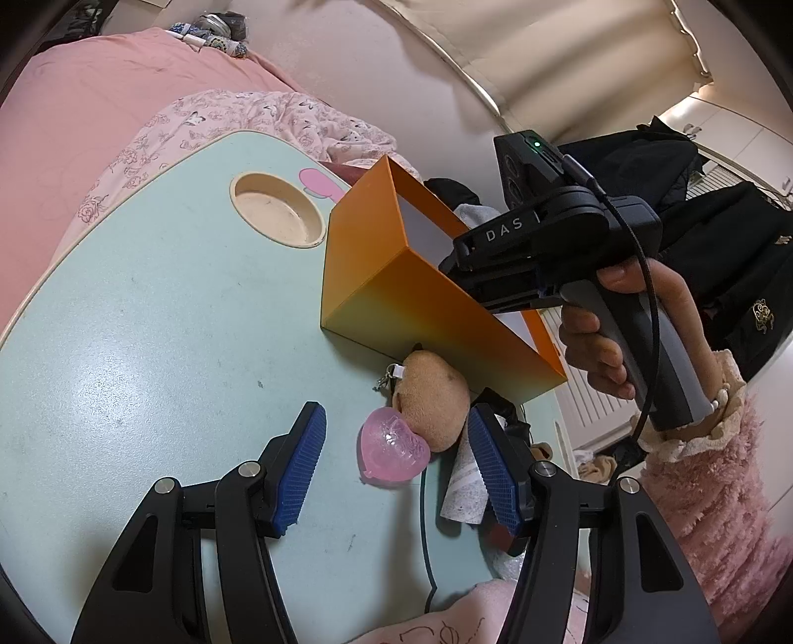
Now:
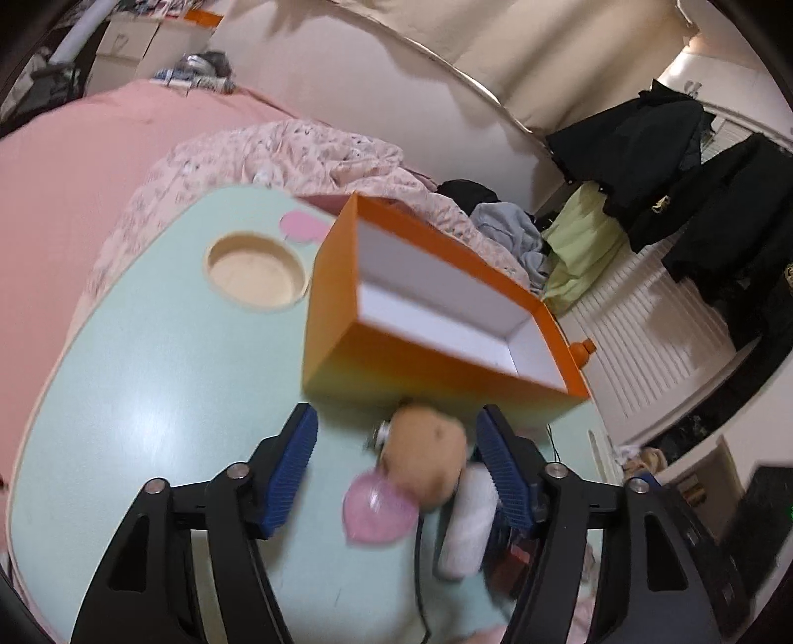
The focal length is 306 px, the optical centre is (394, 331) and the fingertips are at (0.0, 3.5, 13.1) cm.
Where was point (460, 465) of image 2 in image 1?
[463, 414]
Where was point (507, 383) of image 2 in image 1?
[512, 344]
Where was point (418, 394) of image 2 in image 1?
[430, 343]
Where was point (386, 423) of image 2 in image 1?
[399, 366]
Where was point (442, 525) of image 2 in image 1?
[446, 472]
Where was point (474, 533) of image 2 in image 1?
[475, 484]
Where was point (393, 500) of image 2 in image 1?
[405, 440]
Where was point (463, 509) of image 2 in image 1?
[466, 459]
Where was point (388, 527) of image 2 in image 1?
[399, 467]
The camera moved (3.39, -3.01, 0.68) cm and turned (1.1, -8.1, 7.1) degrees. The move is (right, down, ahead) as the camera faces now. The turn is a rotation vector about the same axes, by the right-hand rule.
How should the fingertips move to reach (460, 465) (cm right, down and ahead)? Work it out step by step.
In image 1: (463, 414)
Lens distortion: small
With the camera's turn undone = (463, 414) rotated by (-1.1, 8.1, -7.1) degrees = (522, 412)
Disparity in x = 522 - 460 = 62 px
Pixels from centre = 522 - 394 = 128 px
Depth = (focal length * move right - pixels from centre * move ahead) / disparity = (306 * 3.39 - 128 * 0.68) / 62 = (1037.34 - 87.04) / 62 = 950.3 / 62 = 15.3 cm
Right of the camera ~ 3.6 cm
Down from the camera ~ 7.4 cm
From the fingertips = (right, down, depth) - fingertips = (3.6, 7.4, 15.3) - (0.0, 3.5, 13.1) = (3.6, 3.9, 2.2) cm
If I closed now, would that point be between the fingertips? no
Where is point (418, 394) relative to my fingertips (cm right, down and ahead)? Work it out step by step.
In image 1: (430, 343)
Lens distortion: small
With the camera's turn undone = (430, 343) rotated by (-1.1, 8.1, -7.1) degrees = (476, 342)
Disparity in x = 476 - 418 = 58 px
Pixels from centre = 476 - 394 = 82 px
Depth = (focal length * move right - pixels from centre * move ahead) / disparity = (306 * 3.39 - 82 * 0.68) / 58 = (1037.34 - 55.76) / 58 = 981.58 / 58 = 16.9 cm
Right of the camera = (x - centre x) * depth / focal length = (418 - 394) * 16.9 / 306 = 1.3 cm
Down from the camera = (y - centre y) * depth / focal length = (394 - 331) * 16.9 / 306 = 3.5 cm
From the fingertips = (right, down, depth) - fingertips = (1.3, 3.5, 16.9) - (0.0, 3.5, 13.1) = (1.3, 0.0, 3.8) cm
If I closed now, would that point be between the fingertips? no
